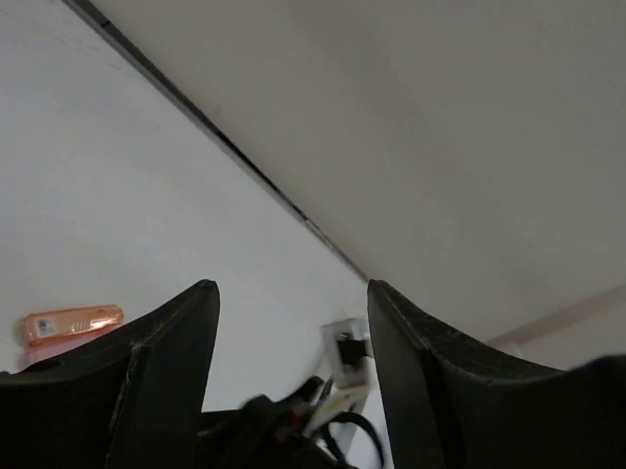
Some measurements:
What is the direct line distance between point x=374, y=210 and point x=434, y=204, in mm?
107
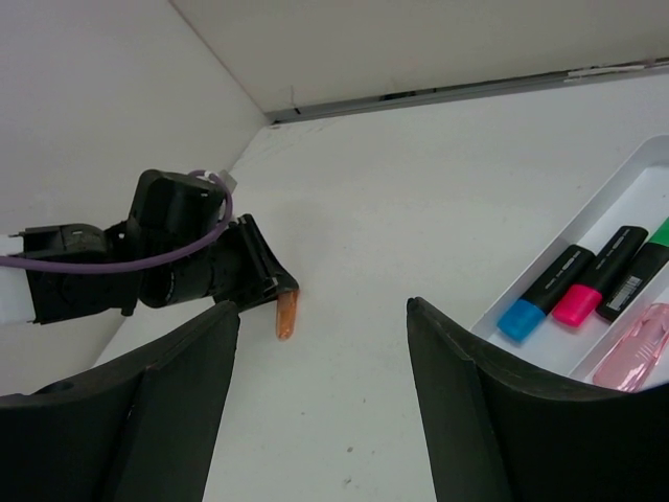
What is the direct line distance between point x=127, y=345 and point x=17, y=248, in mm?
432
